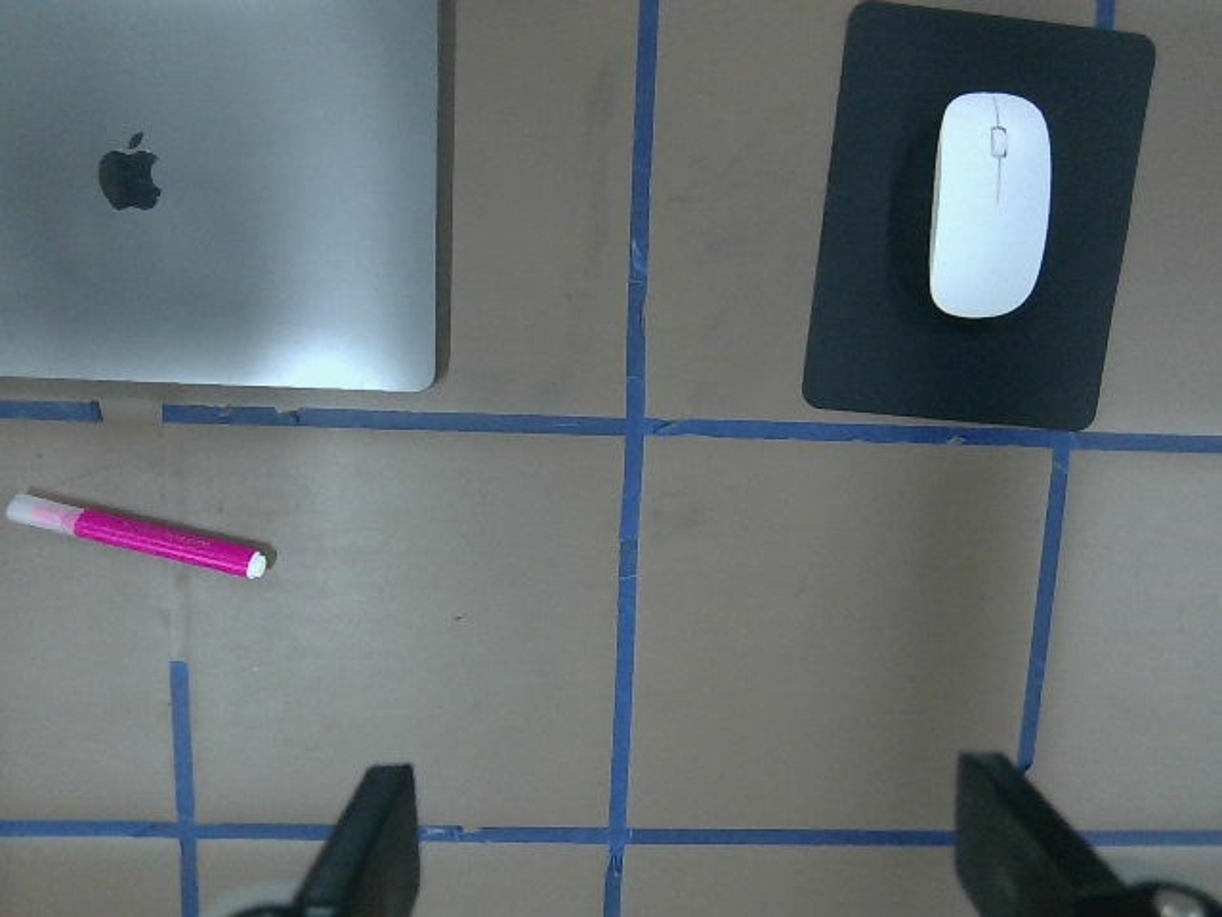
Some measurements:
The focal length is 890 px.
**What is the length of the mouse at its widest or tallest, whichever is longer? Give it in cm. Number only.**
11.2

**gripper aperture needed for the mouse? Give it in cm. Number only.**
5.9

